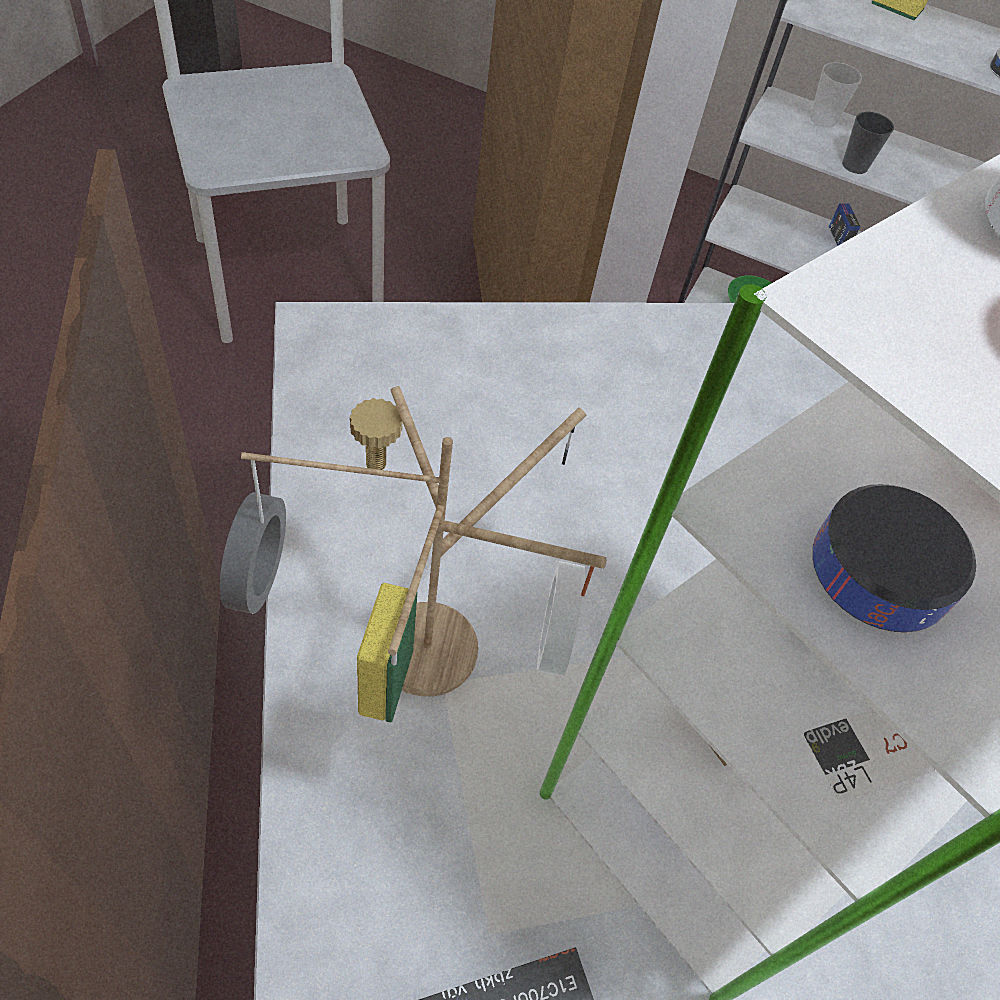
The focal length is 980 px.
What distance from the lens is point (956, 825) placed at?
41.02 inches

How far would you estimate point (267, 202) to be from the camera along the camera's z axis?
8.968 feet

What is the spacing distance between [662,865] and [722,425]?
60.7 cm

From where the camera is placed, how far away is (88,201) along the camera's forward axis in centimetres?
112.3

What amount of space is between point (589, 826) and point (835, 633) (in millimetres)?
515

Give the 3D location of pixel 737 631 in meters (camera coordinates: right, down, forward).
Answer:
(0.181, 0.100, 0.750)

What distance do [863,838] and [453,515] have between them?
655mm

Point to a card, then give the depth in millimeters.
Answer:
(863, 755), 700 millimeters

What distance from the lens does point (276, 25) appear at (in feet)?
10.70

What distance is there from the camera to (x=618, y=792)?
1.02 m

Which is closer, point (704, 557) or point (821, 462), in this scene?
point (821, 462)

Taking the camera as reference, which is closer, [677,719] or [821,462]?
[821,462]

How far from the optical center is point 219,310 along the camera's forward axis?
7.622 ft

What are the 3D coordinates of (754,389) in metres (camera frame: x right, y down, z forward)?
(0.359, -0.156, 1.388)

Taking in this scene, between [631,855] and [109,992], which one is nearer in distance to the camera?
[631,855]

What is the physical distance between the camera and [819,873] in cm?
82.0

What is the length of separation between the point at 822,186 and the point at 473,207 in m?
1.03

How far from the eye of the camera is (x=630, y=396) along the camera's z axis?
4.446 ft
